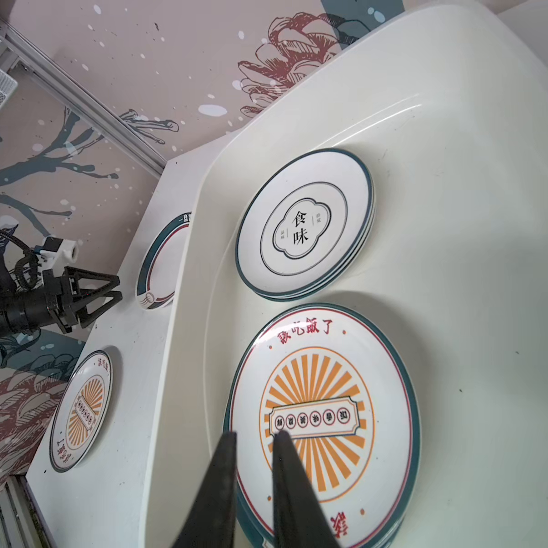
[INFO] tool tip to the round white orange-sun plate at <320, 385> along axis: 133 mm.
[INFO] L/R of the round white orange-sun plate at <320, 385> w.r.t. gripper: Right.
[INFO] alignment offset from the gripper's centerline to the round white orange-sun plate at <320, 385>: 60 mm right, 115 mm down.
